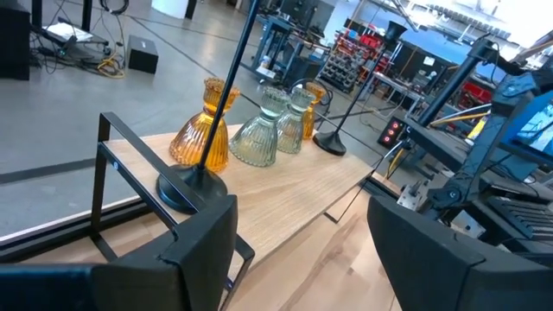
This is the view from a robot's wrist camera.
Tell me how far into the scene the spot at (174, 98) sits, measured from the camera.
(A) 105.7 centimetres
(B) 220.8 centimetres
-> (B)
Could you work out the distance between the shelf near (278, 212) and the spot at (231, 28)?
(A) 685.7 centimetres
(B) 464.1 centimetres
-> (B)
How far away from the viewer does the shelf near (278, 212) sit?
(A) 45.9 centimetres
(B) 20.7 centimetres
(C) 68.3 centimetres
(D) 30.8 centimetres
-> (D)
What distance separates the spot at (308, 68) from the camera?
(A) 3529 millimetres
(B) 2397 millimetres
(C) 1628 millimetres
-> (A)
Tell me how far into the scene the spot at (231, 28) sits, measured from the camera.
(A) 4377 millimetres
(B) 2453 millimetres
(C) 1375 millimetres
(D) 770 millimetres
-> (A)
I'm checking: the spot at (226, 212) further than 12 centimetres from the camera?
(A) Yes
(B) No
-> (B)
